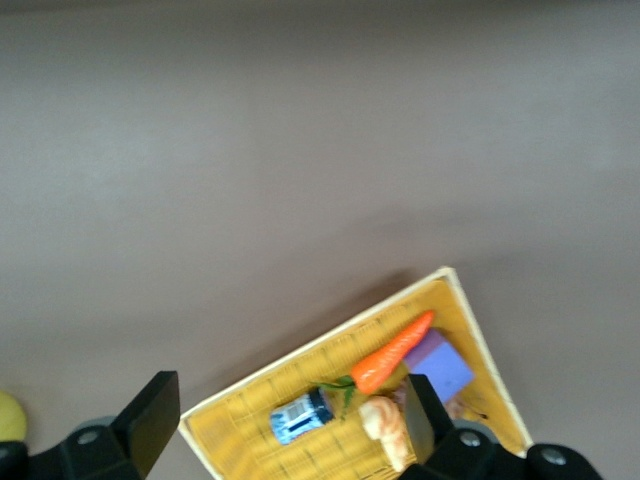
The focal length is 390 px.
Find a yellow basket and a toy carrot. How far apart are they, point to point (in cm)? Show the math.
Yellow basket: at (225, 429), depth ~ 52.6 cm
Toy carrot: at (376, 367), depth ~ 50.9 cm
Difference across the image ~ 22.3 cm
Depth difference = 52.6 - 50.9 = 1.7 cm
Straight-line distance = sqrt(difference across the image**2 + depth difference**2) = sqrt(22.3**2 + 1.7**2) = 22.4 cm
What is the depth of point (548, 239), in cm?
52.9
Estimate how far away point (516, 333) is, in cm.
54.7
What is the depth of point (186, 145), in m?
0.485
